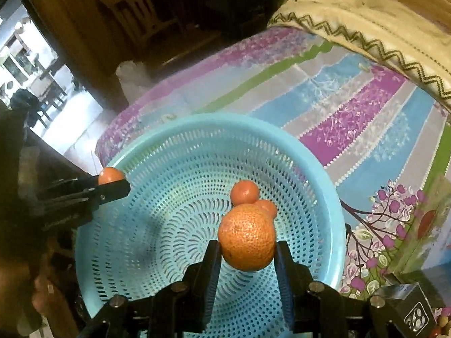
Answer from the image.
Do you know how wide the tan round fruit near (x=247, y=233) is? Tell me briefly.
Just about 1.3 inches.

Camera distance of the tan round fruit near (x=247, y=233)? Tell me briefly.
4.4 inches.

